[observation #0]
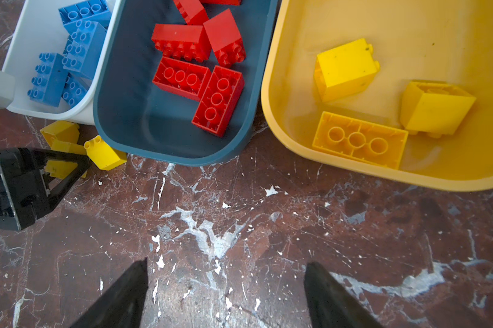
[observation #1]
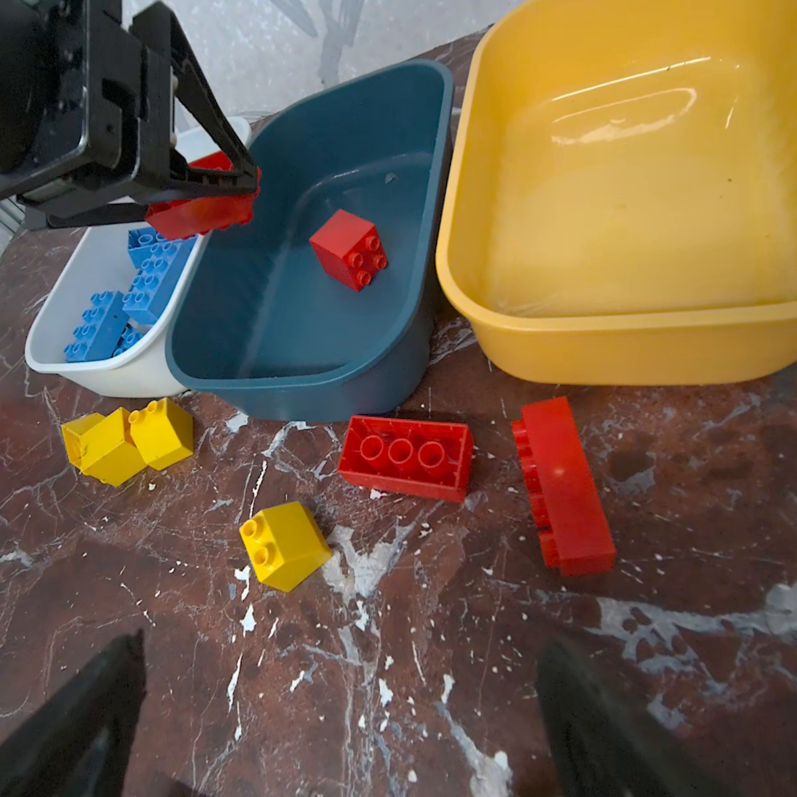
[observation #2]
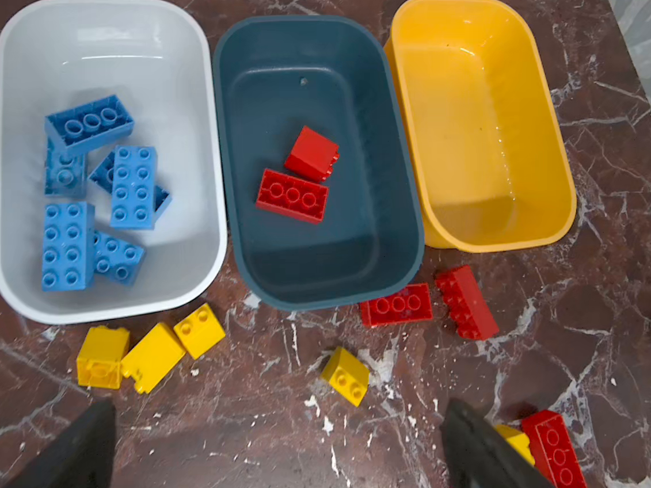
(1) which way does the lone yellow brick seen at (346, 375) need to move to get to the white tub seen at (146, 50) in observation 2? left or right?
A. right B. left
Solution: B.
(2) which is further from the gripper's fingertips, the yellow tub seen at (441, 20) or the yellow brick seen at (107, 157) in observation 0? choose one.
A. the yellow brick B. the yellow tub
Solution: B.
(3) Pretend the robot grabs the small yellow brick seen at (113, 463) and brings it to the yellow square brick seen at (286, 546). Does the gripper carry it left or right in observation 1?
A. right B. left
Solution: A.
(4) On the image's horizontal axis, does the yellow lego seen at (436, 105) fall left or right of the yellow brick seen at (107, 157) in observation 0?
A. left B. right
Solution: B.
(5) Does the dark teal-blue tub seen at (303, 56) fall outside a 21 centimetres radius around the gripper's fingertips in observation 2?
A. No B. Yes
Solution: B.
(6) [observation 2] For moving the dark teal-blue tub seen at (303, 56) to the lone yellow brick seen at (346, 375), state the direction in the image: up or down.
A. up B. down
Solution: B.
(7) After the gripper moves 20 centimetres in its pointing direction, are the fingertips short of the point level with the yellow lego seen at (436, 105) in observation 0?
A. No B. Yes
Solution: A.
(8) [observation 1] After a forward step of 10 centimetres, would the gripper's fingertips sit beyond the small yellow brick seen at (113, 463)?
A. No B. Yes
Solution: A.
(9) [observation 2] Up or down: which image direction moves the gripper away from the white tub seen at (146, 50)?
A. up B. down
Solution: B.
